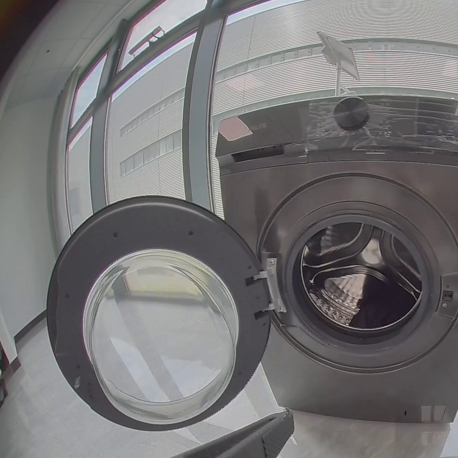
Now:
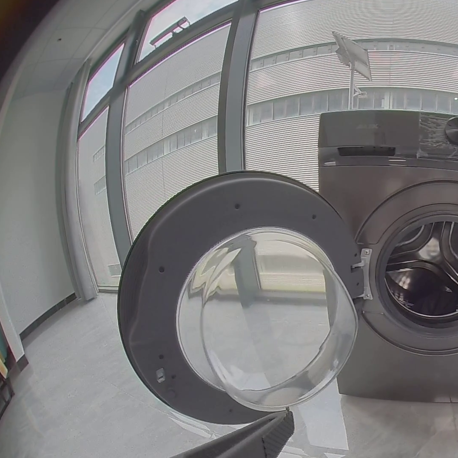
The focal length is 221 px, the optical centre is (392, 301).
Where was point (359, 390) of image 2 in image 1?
[296, 404]
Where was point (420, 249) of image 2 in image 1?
[360, 253]
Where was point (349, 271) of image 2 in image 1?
[244, 285]
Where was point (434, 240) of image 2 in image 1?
[374, 243]
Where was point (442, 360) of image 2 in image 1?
[371, 379]
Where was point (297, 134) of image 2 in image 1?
hidden
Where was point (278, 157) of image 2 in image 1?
hidden
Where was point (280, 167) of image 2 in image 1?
hidden
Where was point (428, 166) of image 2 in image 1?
[320, 160]
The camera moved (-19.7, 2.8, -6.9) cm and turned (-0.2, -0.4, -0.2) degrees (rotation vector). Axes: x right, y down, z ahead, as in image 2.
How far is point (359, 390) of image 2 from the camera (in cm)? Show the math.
Same point in image 1: (296, 404)
Lens distortion: too large to triangulate
Depth ≈ 71.3 cm
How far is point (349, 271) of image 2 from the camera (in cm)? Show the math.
Same point in image 1: (244, 285)
Lens distortion: too large to triangulate
Depth ≈ 45.3 cm
